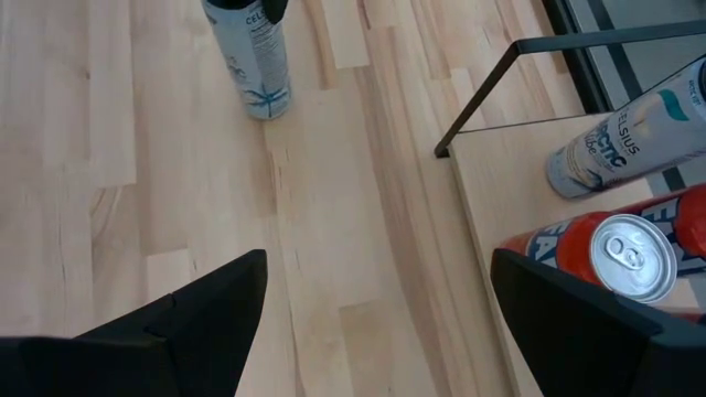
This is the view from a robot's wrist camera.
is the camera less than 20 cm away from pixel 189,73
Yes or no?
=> no
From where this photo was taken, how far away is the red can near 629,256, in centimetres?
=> approx. 21.5 cm
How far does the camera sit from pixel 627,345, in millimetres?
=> approx. 61 mm
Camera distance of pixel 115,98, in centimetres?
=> approx. 39.4 cm
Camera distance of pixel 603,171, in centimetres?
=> approx. 29.2 cm
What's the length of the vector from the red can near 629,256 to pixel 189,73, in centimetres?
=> approx. 44.4 cm
